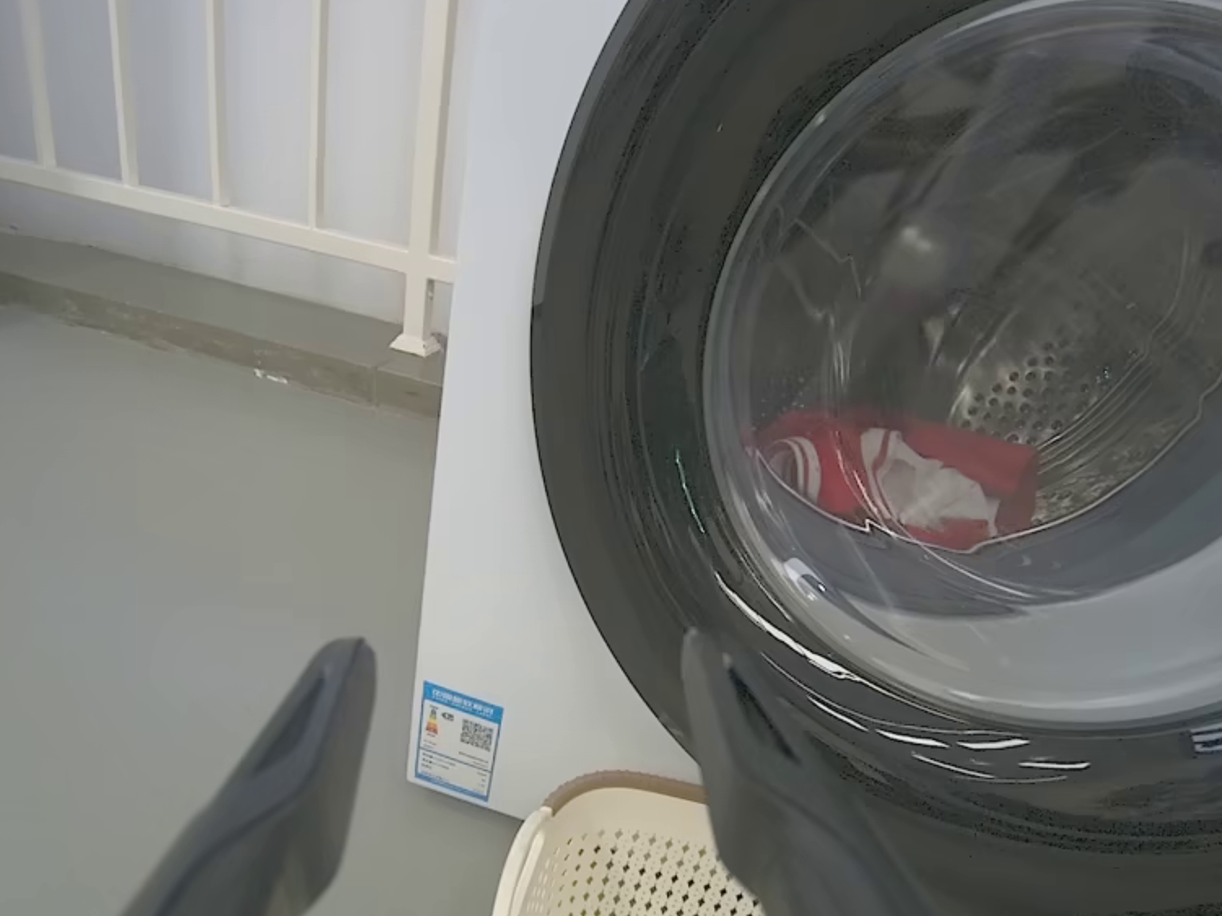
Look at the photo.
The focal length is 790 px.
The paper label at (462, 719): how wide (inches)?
Around 2.4 inches across.
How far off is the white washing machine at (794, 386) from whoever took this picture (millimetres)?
Looks like 460 millimetres.
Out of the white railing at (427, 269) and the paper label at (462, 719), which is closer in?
The paper label is nearer.
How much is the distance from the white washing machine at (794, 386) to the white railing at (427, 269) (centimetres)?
Somewhere around 81.9 centimetres.
